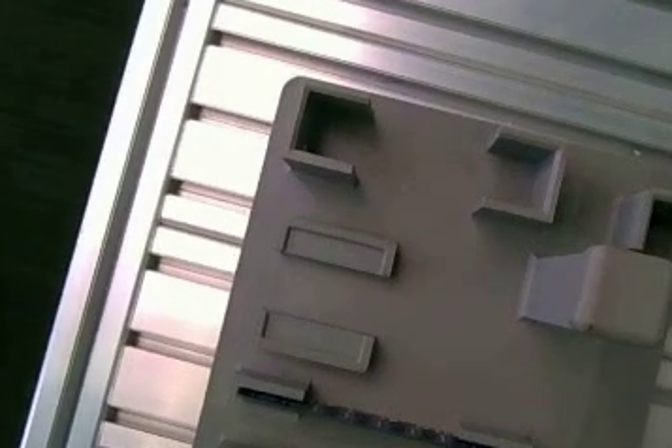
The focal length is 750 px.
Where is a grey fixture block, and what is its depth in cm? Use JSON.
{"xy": [612, 292], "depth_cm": 23.6}
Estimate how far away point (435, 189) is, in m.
0.374
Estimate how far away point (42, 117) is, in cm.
116.3
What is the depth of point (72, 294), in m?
0.375
